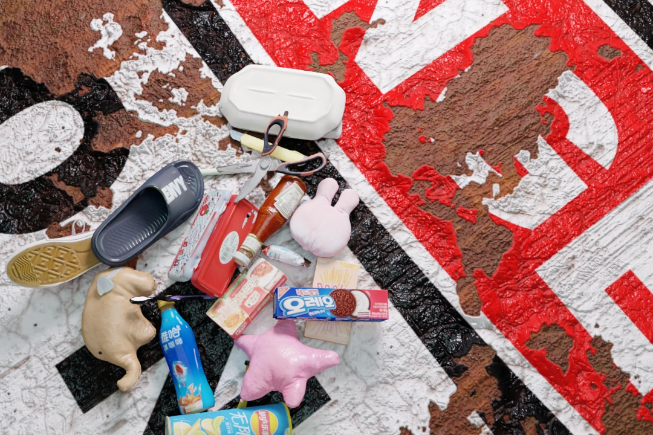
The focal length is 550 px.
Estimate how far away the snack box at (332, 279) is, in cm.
106.4
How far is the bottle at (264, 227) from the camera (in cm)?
107.9
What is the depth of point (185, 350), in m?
0.988
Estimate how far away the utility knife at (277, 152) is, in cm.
115.3
